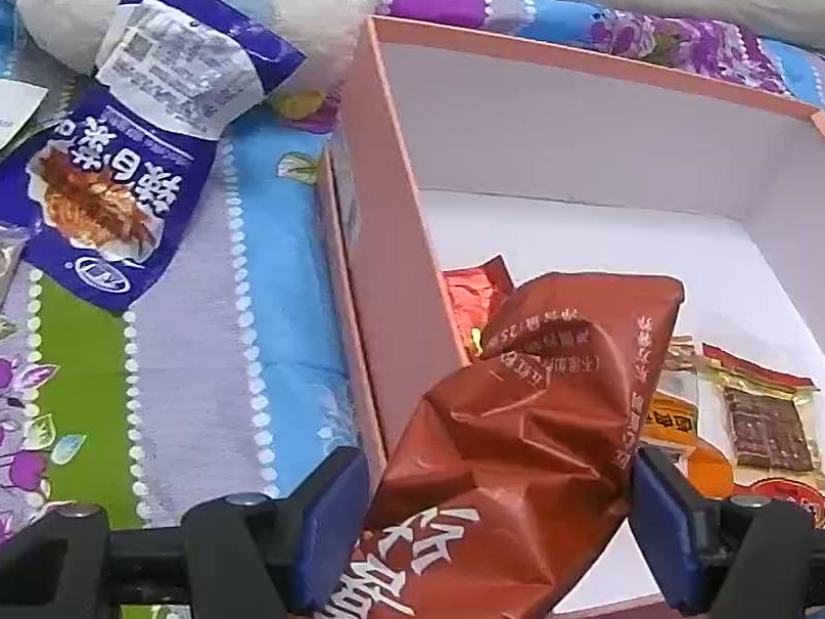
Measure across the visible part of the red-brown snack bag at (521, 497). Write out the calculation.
Actual size ≈ 4.5 cm
Opposite edges: (404, 436), (607, 541)
Size in the image = √((607 - 404)² + (541 - 436)²) = 229 px
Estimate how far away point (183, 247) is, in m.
0.378
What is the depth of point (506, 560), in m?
0.131
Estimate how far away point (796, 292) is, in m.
0.535
